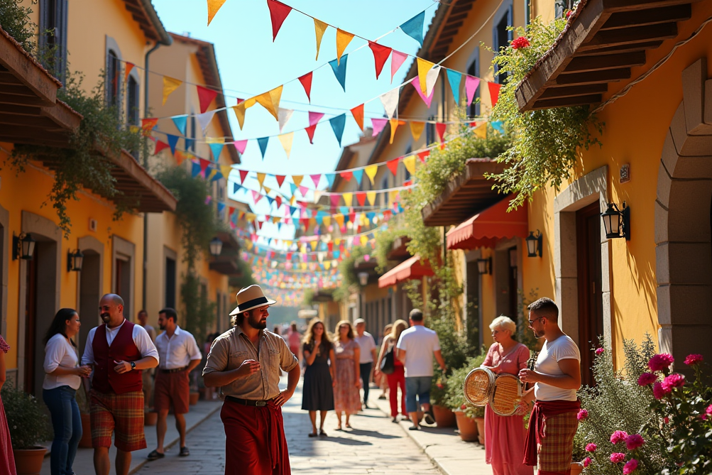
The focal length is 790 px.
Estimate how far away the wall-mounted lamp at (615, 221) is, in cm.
732.8
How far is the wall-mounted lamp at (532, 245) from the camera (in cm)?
1034.4
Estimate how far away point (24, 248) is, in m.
9.648
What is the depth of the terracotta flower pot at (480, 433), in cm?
1018.8
